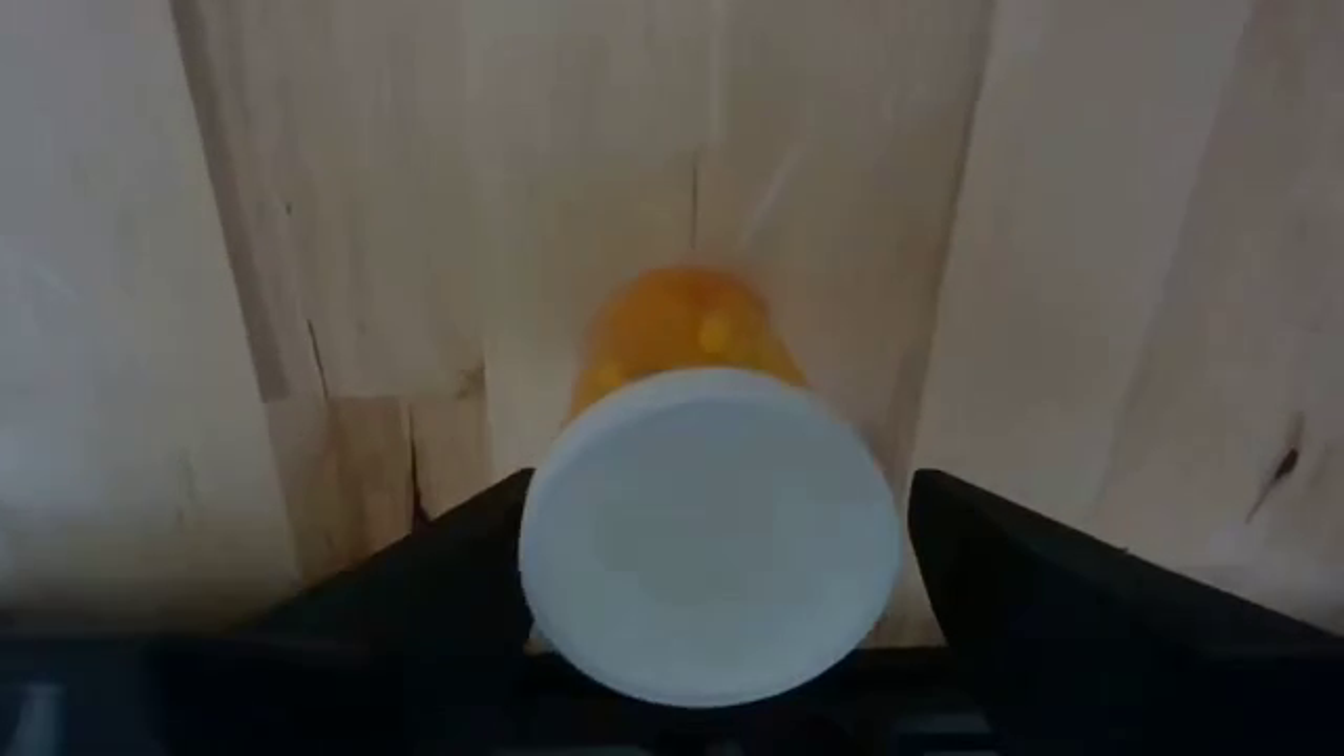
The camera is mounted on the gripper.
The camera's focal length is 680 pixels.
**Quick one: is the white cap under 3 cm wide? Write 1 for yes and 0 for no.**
0

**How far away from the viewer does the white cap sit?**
Measured from the camera, the white cap is 8.9 cm away.

